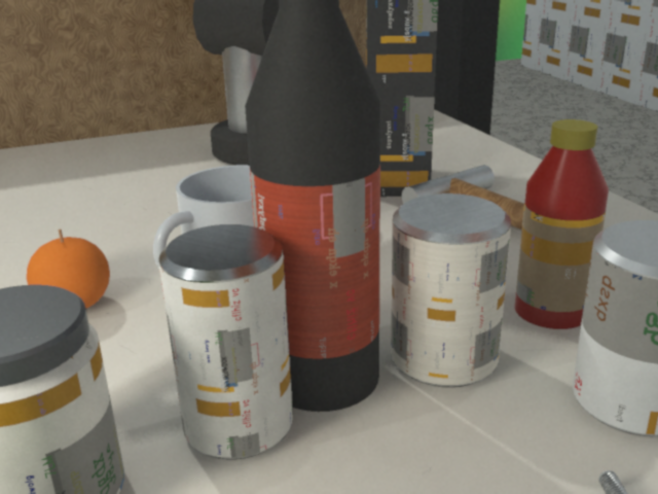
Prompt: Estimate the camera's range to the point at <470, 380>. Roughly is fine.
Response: about 457 mm

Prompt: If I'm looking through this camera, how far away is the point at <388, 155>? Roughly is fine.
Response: about 751 mm

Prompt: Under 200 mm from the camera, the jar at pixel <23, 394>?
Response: no

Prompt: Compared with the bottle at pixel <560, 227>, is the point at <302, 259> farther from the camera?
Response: no

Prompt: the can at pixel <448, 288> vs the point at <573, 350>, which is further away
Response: the point at <573, 350>

